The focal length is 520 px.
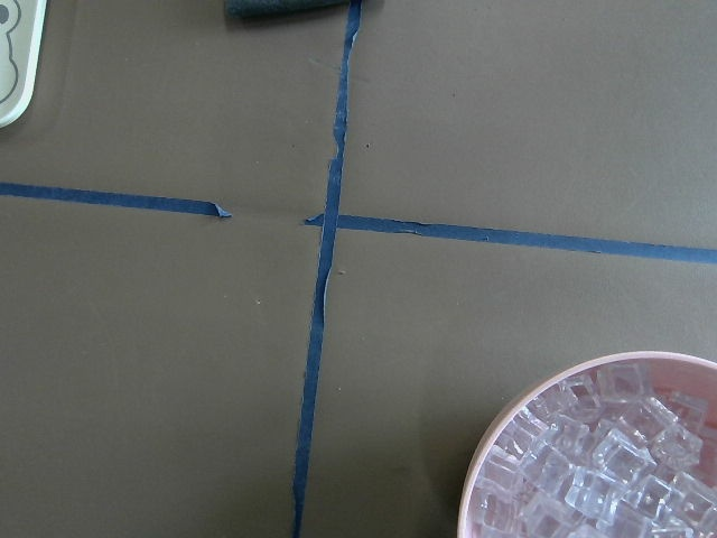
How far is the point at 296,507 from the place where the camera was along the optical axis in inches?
14.48

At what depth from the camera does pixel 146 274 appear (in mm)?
384

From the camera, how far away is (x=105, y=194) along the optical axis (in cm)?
38.9

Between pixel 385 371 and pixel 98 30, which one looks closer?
pixel 385 371

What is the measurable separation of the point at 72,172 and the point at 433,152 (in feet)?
0.89

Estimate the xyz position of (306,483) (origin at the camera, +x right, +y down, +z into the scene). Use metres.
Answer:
(-0.038, 0.154, 0.369)

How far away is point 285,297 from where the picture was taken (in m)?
0.38

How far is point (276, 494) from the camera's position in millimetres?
369

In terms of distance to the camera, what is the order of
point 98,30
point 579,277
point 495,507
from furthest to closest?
point 98,30 → point 579,277 → point 495,507

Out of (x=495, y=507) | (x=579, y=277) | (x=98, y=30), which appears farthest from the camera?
(x=98, y=30)

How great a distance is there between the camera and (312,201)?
0.38 m

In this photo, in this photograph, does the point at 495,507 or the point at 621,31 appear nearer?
the point at 495,507

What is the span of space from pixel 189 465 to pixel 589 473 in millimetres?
268

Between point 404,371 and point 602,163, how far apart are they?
0.21 meters

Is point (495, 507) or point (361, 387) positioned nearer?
point (495, 507)

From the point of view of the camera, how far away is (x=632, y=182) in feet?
1.23

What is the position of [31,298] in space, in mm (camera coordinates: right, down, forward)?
(-245, 23, 386)

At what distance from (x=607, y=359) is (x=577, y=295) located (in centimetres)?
10.5

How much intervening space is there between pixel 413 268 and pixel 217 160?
0.547 ft

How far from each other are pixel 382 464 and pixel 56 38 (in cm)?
40.6

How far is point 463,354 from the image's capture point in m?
0.37

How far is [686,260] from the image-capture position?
370mm

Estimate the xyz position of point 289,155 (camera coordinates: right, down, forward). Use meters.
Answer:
(-0.052, -0.084, 0.386)
